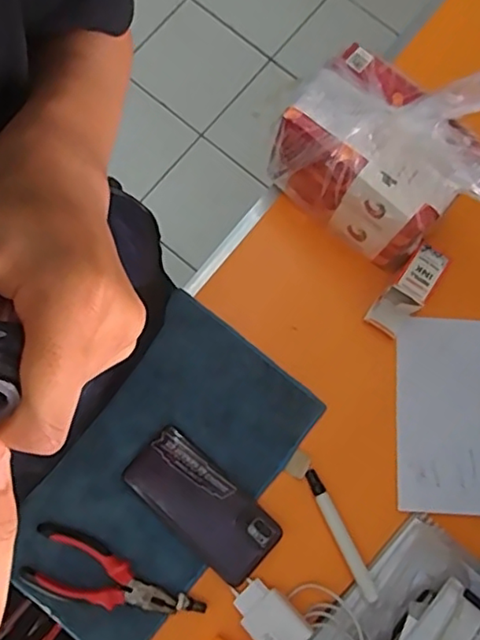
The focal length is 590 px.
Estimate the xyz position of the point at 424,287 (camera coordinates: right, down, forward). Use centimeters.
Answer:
(19.6, -3.4, 64.0)

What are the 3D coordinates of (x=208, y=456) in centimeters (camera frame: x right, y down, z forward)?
(-3.3, 14.3, 62.0)

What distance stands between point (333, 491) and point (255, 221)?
0.313 m

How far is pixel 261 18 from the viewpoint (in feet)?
5.607

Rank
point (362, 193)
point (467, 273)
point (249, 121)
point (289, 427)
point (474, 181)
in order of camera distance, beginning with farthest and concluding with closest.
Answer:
point (249, 121) → point (467, 273) → point (289, 427) → point (362, 193) → point (474, 181)

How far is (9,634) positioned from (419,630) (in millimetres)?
1055

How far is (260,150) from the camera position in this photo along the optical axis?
160.9 cm

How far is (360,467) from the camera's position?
63.4 cm

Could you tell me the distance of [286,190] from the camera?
67.6 cm

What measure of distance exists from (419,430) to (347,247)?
21.7 centimetres

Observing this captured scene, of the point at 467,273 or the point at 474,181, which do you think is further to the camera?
the point at 467,273

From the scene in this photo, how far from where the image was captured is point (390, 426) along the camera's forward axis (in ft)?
2.135

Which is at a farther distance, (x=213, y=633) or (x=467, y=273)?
(x=467, y=273)

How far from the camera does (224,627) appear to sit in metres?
0.582

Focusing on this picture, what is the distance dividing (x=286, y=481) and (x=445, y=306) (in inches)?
11.77

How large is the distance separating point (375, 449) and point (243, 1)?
149.7 centimetres

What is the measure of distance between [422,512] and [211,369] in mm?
268

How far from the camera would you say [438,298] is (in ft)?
2.425

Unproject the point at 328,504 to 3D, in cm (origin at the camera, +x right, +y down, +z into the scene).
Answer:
(9.2, 19.3, 61.8)

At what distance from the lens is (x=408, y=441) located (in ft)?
2.123

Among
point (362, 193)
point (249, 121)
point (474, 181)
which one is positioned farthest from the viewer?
point (249, 121)

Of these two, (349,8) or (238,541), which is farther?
(349,8)

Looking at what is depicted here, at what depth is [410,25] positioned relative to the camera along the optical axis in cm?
165.0
